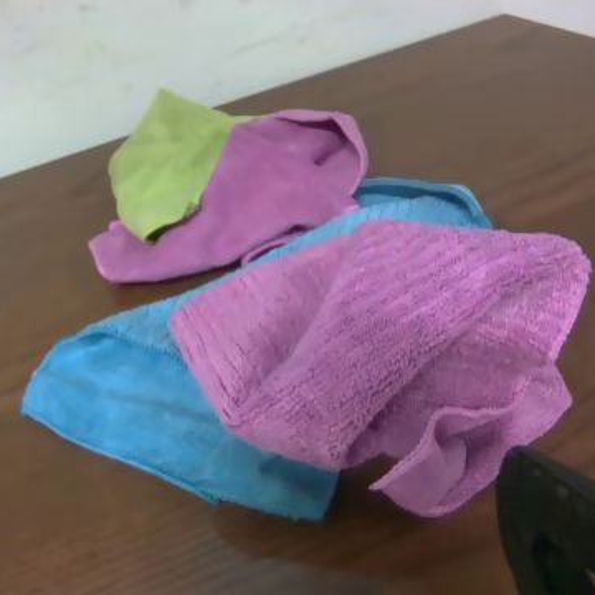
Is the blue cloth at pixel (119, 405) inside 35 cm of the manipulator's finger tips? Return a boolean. True
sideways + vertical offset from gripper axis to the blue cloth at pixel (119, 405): Left by 6.3 cm and down by 11.1 cm
